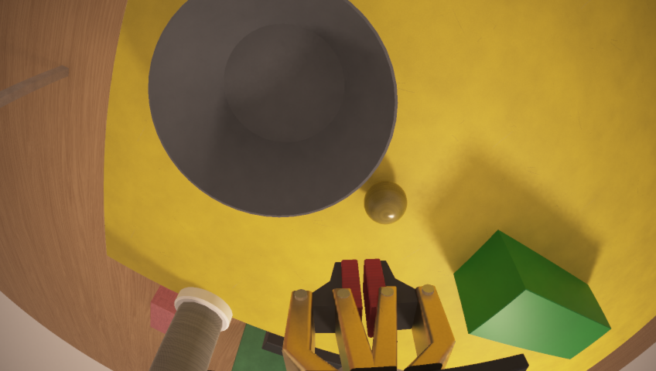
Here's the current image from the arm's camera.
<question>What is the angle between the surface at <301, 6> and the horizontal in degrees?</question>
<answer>60</answer>
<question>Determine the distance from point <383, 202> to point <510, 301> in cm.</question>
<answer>15.6</answer>
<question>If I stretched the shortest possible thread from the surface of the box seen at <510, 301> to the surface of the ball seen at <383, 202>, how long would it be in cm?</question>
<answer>11.9</answer>
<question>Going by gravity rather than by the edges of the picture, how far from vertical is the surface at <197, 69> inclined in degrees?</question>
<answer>30</answer>
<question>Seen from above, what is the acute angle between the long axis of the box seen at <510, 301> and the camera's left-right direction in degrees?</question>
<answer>27</answer>
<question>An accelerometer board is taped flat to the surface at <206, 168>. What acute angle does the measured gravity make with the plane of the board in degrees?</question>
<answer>26</answer>
